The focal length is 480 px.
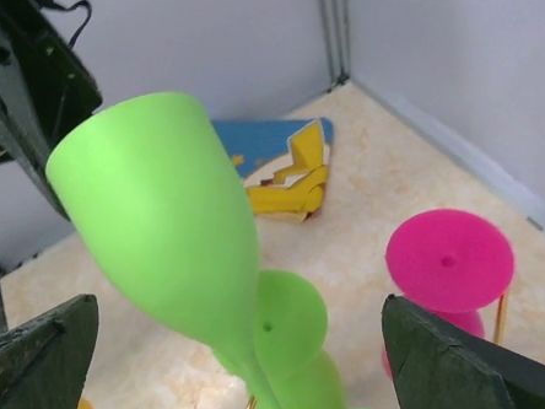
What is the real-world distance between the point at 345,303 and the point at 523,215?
266 millimetres

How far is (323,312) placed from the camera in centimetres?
29.4

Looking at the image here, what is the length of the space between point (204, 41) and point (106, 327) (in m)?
0.469

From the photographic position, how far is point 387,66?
82.5 centimetres

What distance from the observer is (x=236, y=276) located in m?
0.206

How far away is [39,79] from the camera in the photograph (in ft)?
0.845

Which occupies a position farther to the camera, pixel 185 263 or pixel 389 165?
pixel 389 165

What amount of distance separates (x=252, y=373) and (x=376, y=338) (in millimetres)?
402

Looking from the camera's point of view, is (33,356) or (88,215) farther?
(88,215)

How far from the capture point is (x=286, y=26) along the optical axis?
837 mm

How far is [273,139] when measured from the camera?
0.816 m

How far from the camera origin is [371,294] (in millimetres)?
619

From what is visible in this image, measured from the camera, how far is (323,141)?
782mm

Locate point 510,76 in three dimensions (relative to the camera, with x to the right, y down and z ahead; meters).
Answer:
(0.285, -0.153, 0.597)

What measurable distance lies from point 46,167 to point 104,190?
0.056 m

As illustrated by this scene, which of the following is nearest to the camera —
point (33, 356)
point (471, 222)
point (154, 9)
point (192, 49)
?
point (33, 356)

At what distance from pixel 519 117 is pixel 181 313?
0.562 metres

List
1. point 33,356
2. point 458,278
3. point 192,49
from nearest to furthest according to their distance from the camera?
point 33,356 → point 458,278 → point 192,49

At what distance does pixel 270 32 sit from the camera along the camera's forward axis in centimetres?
83.1

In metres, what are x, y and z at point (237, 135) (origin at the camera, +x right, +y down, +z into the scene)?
(-0.061, -0.118, 0.840)

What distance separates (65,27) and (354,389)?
60.9 centimetres

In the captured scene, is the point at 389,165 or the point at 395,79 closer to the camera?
the point at 389,165

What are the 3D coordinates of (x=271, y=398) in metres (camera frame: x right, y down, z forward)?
(0.000, 0.087, 0.209)
